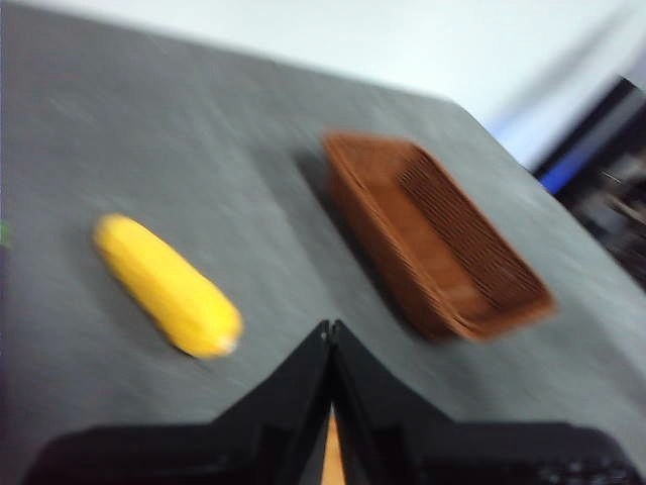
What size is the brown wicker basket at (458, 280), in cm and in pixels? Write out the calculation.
True span ≈ 28.8 cm
Edge pixels: (331, 134), (502, 330)
Apparent span = sqrt((502 - 331)^2 + (330 - 134)^2) = 260 px
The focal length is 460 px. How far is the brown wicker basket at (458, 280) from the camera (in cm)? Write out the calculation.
Depth = focal length * true span / apparent span = 460 * 28.8 / 260 = 51.0 cm
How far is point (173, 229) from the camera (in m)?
0.406
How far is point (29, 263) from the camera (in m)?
0.321
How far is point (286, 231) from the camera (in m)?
0.477
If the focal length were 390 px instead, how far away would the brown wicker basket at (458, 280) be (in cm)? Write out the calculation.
Depth = focal length * true span / apparent span = 390 * 28.8 / 260 = 43.2 cm
